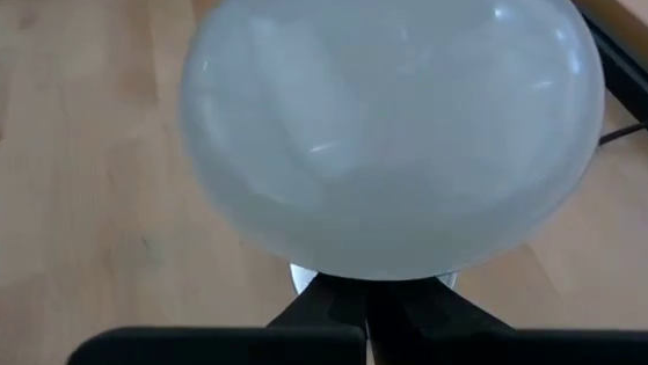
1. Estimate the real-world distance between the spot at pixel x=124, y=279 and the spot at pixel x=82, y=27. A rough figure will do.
28 centimetres
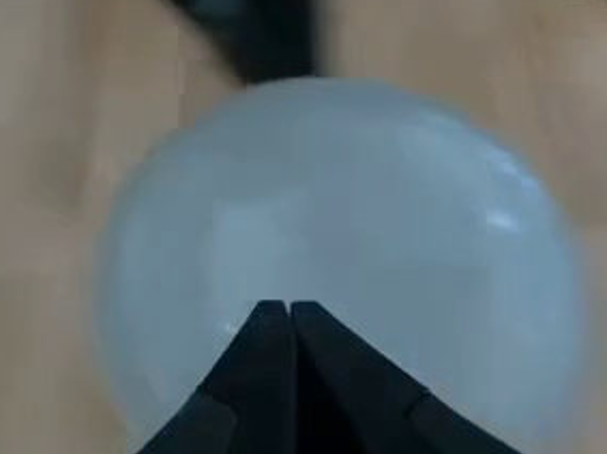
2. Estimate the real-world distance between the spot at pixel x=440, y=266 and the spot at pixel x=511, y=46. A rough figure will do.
30 centimetres
